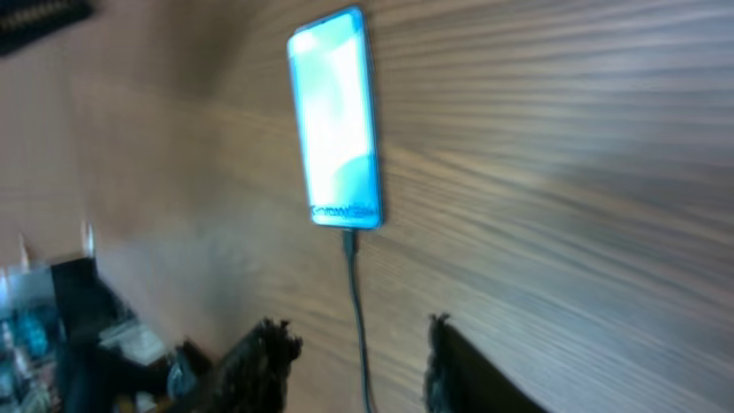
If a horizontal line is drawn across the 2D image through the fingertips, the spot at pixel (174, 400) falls below it.
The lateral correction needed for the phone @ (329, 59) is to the left.
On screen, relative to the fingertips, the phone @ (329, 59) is higher.
